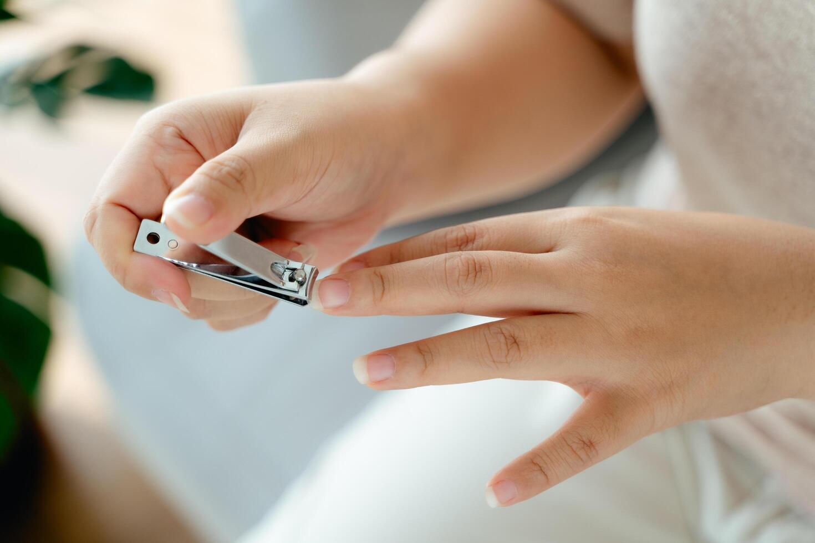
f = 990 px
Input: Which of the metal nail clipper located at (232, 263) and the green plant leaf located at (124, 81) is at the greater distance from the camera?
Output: The green plant leaf
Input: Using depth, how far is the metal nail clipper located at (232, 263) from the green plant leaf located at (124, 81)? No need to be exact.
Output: 25 cm
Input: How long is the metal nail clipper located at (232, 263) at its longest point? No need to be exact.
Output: 6 cm
